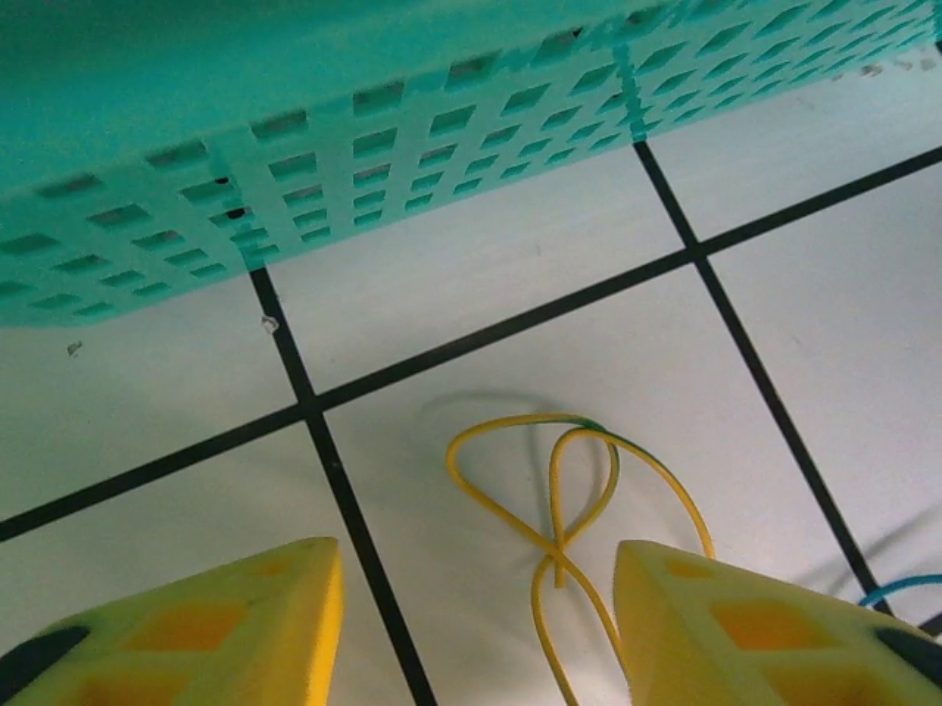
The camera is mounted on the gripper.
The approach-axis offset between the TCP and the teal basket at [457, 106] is 1.2 centimeters.
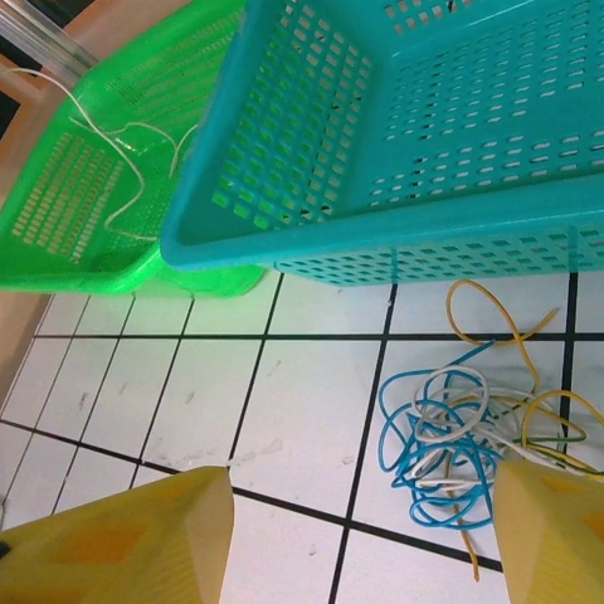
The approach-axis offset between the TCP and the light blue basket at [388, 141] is 29.1 centimeters.
